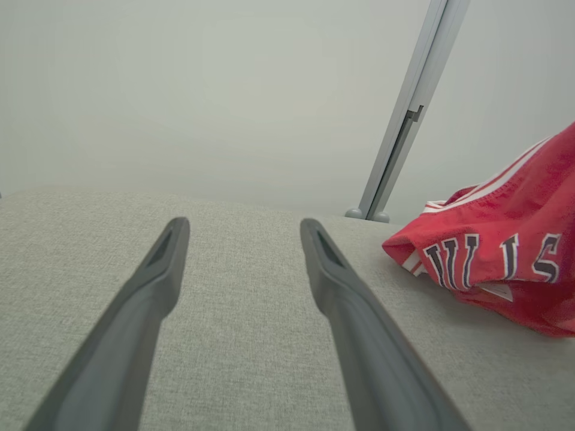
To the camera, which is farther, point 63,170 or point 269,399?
point 63,170

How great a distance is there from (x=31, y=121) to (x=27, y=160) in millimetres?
113

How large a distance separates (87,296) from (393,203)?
2.267 feet

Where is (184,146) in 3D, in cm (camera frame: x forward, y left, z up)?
(66.2, 24.0, 16.1)

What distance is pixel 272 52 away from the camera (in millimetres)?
574

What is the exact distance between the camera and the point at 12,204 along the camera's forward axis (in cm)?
32.9

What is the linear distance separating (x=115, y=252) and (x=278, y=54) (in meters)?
0.494

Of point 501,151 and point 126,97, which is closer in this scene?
point 126,97

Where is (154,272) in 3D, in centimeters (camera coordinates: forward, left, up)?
(7.3, 3.5, -1.5)

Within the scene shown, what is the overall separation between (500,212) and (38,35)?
2.730ft

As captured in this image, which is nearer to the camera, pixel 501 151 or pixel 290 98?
pixel 290 98

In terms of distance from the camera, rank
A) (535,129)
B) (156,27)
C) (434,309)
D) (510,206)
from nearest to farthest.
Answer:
(510,206) < (434,309) < (156,27) < (535,129)

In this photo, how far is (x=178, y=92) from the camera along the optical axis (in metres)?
0.602

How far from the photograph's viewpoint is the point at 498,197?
0.269 m

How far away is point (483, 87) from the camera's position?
0.625 meters

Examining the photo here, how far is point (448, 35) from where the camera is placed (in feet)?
1.883

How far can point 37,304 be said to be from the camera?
0.210m

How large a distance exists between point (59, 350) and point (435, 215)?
1.114ft

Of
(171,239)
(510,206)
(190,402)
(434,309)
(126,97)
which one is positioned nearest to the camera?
(171,239)

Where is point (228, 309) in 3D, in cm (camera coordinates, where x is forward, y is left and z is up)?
(24.4, 4.9, -7.9)

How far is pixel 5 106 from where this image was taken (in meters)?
0.593

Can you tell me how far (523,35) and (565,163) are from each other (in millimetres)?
532

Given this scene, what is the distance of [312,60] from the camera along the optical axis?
23.04 inches
